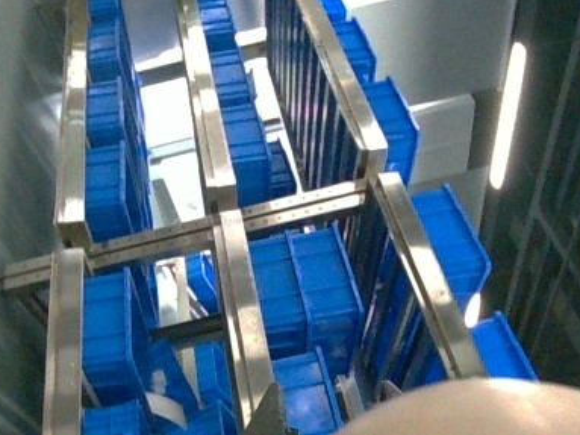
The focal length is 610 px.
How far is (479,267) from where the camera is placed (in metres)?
1.85

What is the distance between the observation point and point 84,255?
205.8 centimetres

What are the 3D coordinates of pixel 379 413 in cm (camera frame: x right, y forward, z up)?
(1.3, 8.6, -2.8)

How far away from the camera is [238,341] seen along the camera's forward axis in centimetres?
171.9

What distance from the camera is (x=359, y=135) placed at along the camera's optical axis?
226.4cm

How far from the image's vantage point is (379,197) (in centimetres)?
207.7

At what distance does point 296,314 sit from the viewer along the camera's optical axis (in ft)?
5.98

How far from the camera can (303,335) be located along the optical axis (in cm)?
185.1

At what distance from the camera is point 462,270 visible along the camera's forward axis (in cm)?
184.9

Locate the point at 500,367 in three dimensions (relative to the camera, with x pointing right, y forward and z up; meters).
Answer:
(0.578, 1.665, -0.414)

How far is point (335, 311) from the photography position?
182.7cm

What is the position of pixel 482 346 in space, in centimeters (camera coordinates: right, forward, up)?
(54.3, 171.8, -36.6)
